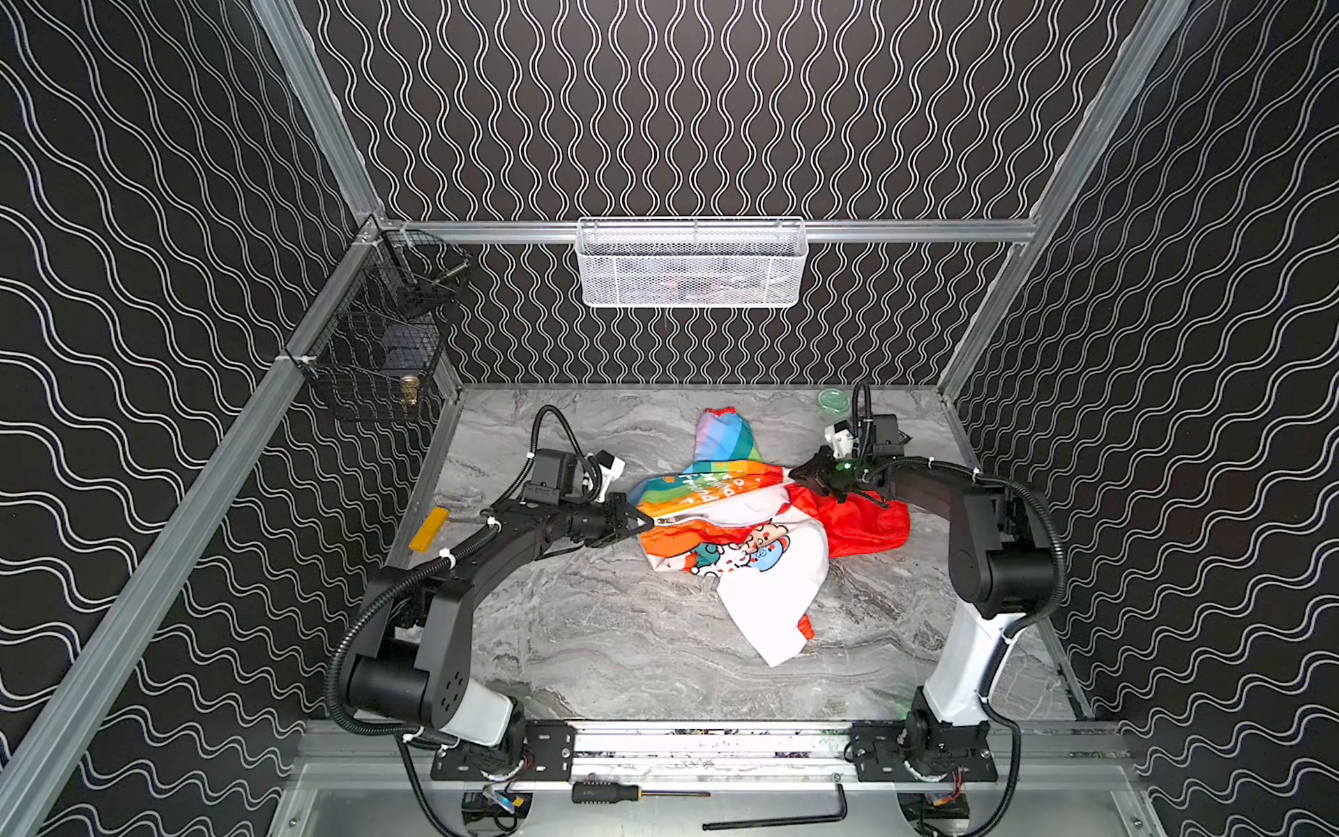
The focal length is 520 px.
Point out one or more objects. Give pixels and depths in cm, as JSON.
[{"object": "black allen key", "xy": [842, 788], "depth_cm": 72.4}]
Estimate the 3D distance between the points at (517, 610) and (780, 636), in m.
0.446
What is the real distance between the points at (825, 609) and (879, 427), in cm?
32.4
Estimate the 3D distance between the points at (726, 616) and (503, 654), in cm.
37.2
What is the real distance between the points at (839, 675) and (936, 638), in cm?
18.2
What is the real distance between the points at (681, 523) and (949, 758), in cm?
49.4
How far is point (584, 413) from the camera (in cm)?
117.6
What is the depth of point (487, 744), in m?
0.621
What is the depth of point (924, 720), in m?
0.670
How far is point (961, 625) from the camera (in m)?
0.597
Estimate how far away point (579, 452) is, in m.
0.824
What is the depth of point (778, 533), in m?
0.930
